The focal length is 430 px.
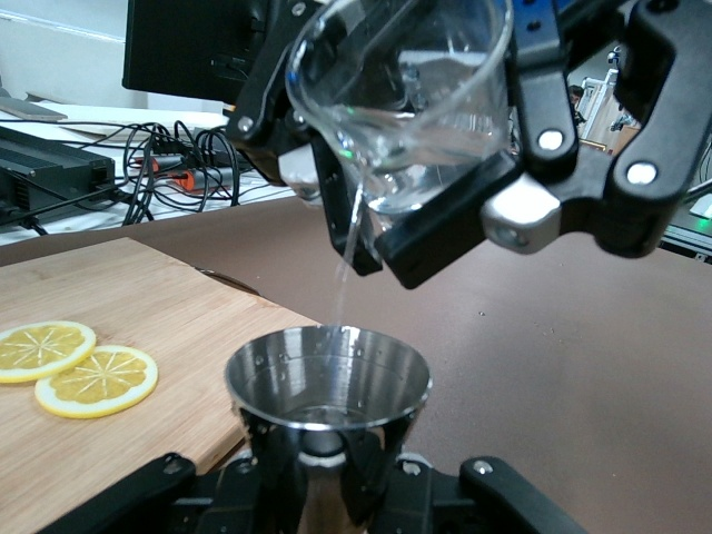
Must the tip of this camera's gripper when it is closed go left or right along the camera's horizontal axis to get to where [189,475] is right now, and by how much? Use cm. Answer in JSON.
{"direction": "left", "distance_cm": 3.1}

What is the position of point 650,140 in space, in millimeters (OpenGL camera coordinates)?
(74, 33, -109)

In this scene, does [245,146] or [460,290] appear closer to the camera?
[245,146]

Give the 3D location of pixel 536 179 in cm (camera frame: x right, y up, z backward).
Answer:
(5.0, 2.6, -12.1)

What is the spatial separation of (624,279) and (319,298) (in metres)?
0.607

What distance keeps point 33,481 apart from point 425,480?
180 millimetres

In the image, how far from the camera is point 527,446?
30.6cm

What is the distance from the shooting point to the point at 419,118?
11.9 cm

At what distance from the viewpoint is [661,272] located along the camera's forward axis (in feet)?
2.882

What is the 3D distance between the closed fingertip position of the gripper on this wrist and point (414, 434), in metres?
0.144

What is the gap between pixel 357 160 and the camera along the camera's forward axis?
0.128m

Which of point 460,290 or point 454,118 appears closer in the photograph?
point 454,118

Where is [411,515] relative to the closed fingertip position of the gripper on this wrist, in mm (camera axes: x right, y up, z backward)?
(22, 8, 69)

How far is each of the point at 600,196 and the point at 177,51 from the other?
0.850 m

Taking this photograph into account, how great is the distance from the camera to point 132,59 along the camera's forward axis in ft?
2.292

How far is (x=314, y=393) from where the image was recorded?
0.137 meters

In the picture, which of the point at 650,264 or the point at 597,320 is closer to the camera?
the point at 597,320

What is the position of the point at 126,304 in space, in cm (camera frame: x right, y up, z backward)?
(-17.5, -2.4, -32.0)

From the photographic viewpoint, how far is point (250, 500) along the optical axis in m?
0.096

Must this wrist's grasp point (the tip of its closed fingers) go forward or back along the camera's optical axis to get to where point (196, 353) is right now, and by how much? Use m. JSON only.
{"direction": "forward", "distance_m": 0.124}

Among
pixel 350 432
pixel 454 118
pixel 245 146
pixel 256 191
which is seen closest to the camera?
pixel 350 432

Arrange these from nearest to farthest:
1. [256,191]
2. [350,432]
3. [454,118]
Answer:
[350,432] < [454,118] < [256,191]

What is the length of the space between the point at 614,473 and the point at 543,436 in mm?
50

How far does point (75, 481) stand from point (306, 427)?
0.163 m

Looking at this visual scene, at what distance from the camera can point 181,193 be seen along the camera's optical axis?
0.641 metres

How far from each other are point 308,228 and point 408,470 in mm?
526

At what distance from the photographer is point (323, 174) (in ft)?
0.503
